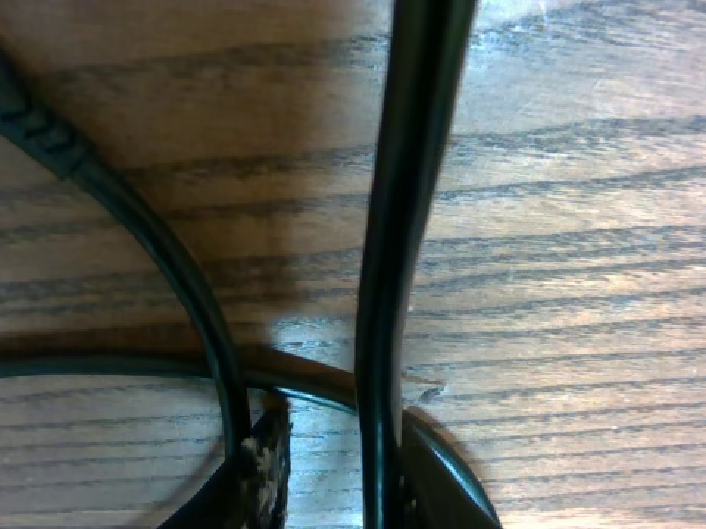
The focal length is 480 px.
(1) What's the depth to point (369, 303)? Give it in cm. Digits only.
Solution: 8.5
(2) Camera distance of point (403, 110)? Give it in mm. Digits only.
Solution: 72
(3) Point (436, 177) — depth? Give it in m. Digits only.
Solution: 0.078
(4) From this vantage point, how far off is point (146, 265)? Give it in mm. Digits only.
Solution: 78
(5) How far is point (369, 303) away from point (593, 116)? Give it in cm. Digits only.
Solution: 4.8
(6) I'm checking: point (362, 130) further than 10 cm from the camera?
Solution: no
